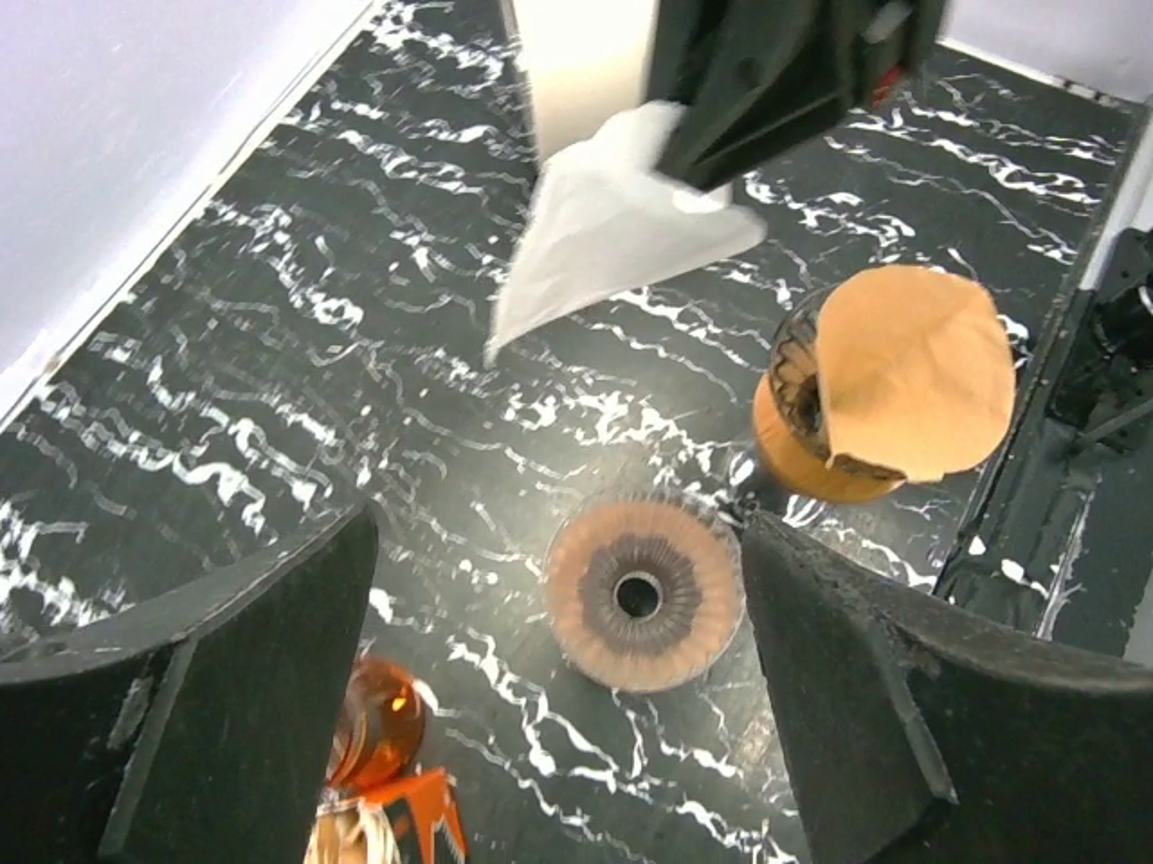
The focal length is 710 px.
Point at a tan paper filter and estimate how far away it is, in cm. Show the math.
Pixel: (914, 359)
Edge pixels: (903, 265), (928, 482)
Apparent size = √((928 - 903)² + (482 - 265)²) = 218 px
Actual size ≈ 10.4 cm
Distance from the camera = focal length · actual size / apparent size = 710 · 10.4 / 218 = 33.9 cm
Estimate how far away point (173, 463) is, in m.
0.567
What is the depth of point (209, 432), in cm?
57.4
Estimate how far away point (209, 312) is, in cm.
61.3
